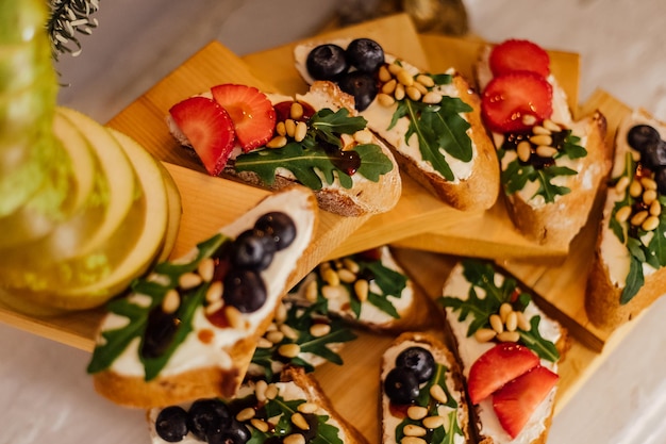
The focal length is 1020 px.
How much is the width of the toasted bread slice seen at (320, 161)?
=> About 5.1 cm.
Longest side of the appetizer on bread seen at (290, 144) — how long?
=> About 10.0 cm.
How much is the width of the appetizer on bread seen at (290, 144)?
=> About 4.7 cm.
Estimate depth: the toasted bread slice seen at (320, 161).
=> About 42.7 cm.
